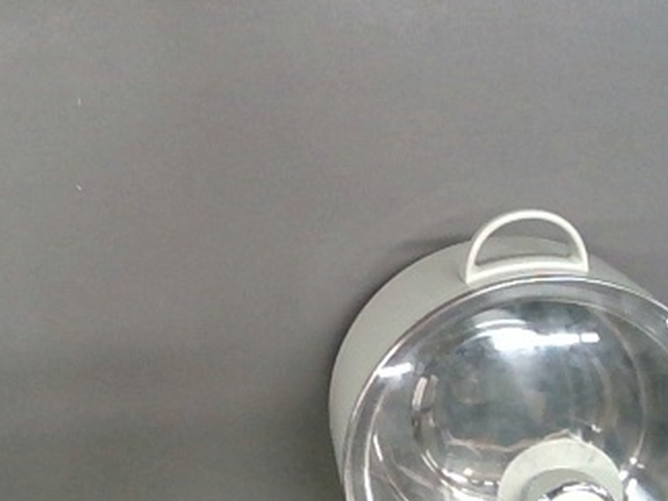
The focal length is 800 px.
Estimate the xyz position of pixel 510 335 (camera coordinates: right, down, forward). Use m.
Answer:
(0.121, 0.058, 0.565)

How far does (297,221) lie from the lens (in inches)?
22.95

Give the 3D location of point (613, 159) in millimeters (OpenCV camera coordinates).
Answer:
(198, -65, 588)

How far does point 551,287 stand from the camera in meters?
0.473

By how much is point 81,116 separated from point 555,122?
33.8 centimetres

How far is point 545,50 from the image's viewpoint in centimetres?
57.1

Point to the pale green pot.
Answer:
(541,444)

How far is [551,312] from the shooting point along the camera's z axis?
0.535 m

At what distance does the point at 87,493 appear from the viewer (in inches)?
24.10

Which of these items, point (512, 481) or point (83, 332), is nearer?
point (512, 481)

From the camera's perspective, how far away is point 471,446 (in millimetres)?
591

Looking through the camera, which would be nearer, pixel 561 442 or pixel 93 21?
pixel 561 442

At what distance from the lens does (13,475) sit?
1.989ft

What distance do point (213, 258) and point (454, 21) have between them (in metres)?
0.240

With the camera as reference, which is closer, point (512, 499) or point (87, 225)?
point (512, 499)

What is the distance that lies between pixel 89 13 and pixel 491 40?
28.2 cm

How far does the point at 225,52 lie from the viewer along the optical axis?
0.558 metres

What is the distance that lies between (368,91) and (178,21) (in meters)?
0.142
